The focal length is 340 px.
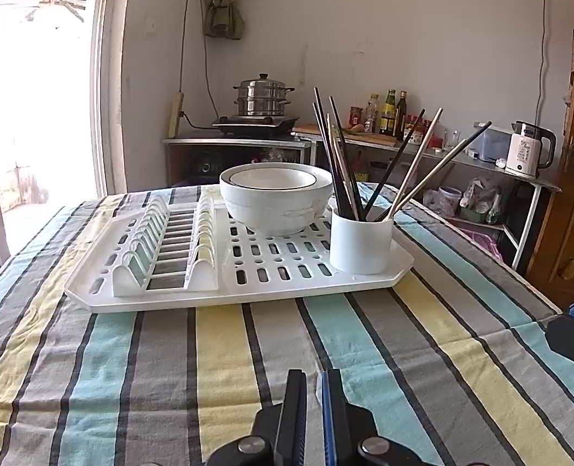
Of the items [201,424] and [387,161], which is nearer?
[201,424]

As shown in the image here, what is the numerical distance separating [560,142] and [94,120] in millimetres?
2110

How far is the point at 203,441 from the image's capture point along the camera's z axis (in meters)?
0.17

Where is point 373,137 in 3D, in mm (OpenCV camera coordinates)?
(366, -427, 1395)

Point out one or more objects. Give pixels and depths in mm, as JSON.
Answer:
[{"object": "white cup", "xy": [359, 245], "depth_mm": 341}, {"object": "white bowl", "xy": [275, 197], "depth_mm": 393}, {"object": "white dish rack tray", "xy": [267, 287], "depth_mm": 329}, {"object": "striped tablecloth", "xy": [157, 375], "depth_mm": 225}]

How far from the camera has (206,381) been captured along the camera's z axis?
0.22m

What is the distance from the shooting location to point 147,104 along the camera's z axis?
139.9cm

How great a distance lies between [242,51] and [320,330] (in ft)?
6.26

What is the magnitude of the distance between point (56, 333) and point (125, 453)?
0.528 feet

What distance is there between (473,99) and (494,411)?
5.751ft

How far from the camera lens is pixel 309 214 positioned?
423 mm

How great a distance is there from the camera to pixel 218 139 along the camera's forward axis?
1.48 meters

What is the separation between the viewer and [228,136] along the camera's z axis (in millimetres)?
1508

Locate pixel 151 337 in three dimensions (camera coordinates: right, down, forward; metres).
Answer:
(-0.119, 0.086, 0.263)

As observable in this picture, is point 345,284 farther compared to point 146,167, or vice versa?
point 146,167

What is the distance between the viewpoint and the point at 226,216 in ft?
1.71

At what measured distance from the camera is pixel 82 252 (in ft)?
1.35

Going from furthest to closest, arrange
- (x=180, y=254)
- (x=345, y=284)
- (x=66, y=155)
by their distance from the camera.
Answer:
(x=66, y=155), (x=180, y=254), (x=345, y=284)
